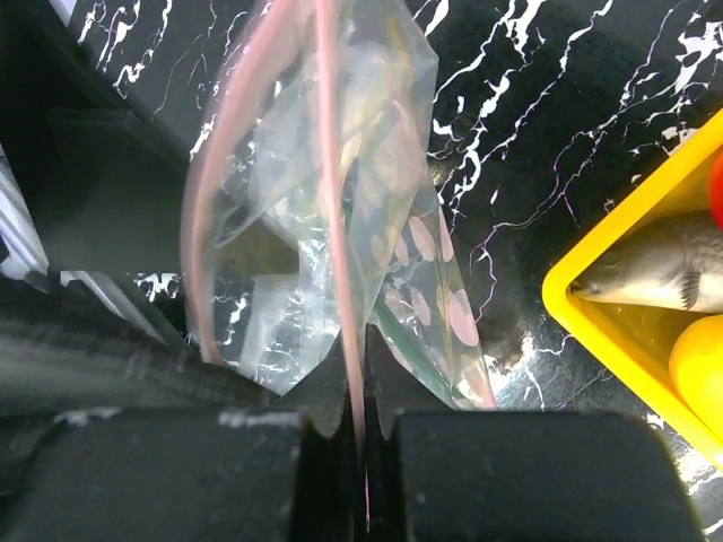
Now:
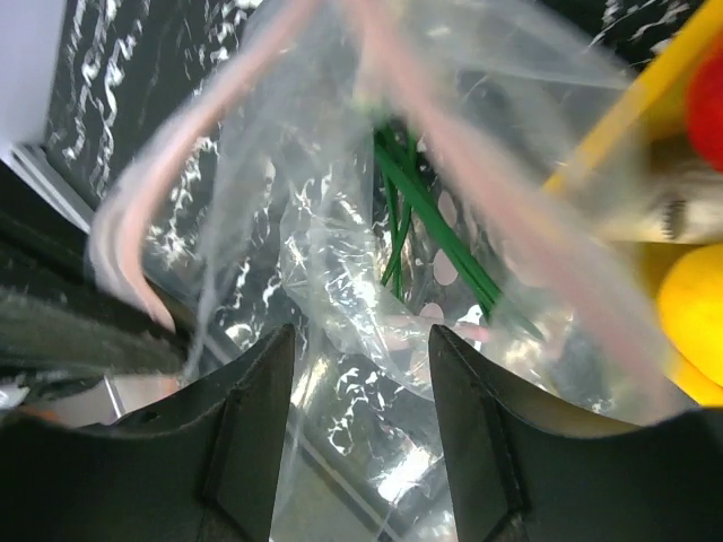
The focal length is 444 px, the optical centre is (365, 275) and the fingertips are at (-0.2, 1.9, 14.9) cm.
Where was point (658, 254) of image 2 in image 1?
[672, 327]
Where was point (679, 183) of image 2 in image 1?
[694, 256]
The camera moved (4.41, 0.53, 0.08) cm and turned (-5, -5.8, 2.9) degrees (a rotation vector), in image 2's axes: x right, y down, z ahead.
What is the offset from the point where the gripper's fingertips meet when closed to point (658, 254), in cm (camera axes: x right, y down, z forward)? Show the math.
Same point in image 1: (672, 327)
Lens distortion: small
Without the rotation = (672, 327) rotated by (5, 5.8, -2.9) degrees = (743, 273)
Disparity in x = 743 − 658 = 85 px
Pixels from centre = 743 − 365 = 378 px
Depth = (focal length × move right − pixels from centre × move ahead) ÷ disparity = (444 × 4.41 − 378 × 0.08) ÷ 85 = (1958.04 − 30.24) ÷ 85 = 1927.8 ÷ 85 = 22.7 cm
Right of the camera = (x − centre x) × depth ÷ focal length = (658 − 365) × 22.7 ÷ 444 = 15.0 cm
Down from the camera = (y − centre y) × depth ÷ focal length = (254 − 275) × 22.7 ÷ 444 = -1.1 cm
From the fingertips = (right, down, depth) − fingertips = (15.0, -1.1, 22.7) − (-0.2, 1.9, 14.9) = (15.2, -3.0, 7.8) cm
Between the fingers? no
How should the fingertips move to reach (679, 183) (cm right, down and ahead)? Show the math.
Same point in image 1: (694, 256)
Lens distortion: small
Without the rotation = (694, 256) rotated by (5, 5.8, -2.9) degrees = (771, 194)
Disparity in x = 771 − 679 = 92 px
Pixels from centre = 771 − 365 = 406 px
Depth = (focal length × move right − pixels from centre × move ahead) ÷ disparity = (444 × 4.41 − 406 × 0.08) ÷ 92 = (1958.04 − 32.48) ÷ 92 = 1925.56 ÷ 92 = 20.9 cm
Right of the camera ≈ 15.0 cm
Down from the camera ≈ -4.4 cm
From the fingertips = (right, down, depth) − fingertips = (15.0, -4.4, 20.9) − (-0.2, 1.9, 14.9) = (15.2, -6.3, 6.0) cm
Between the fingers? no
